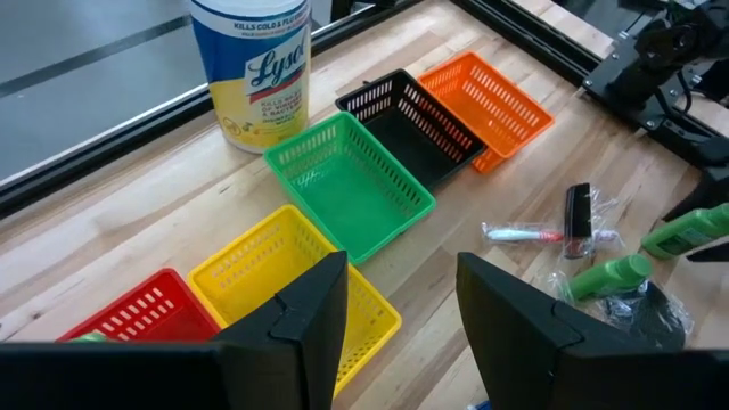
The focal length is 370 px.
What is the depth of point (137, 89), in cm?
172.2
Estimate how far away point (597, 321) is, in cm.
6.6
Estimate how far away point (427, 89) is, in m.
0.462
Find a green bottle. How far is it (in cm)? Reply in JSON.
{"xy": [695, 229], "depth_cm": 40.5}
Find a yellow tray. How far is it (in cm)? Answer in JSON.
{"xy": [281, 246], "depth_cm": 37.9}
